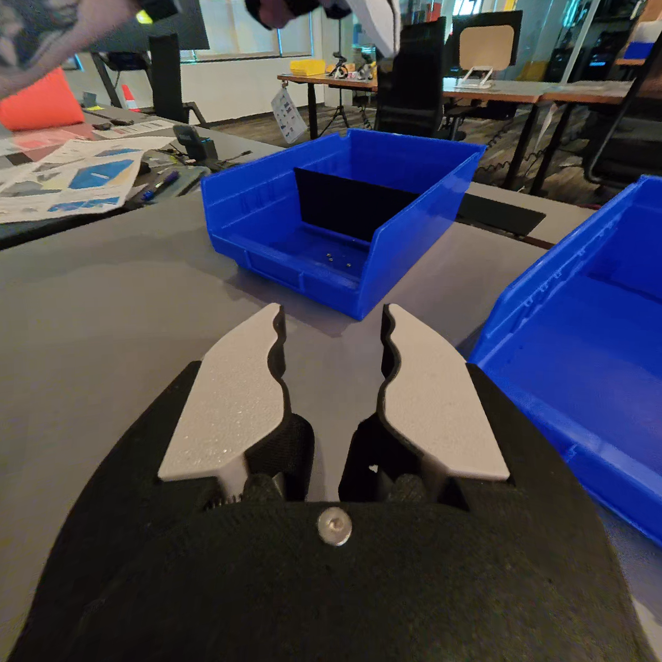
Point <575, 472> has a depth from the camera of 15.5cm.
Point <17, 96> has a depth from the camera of 113.9cm.
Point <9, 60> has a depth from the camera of 23.5cm.
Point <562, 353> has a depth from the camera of 25.2cm.
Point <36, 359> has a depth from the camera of 26.8cm.
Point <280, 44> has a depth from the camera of 471.6cm.
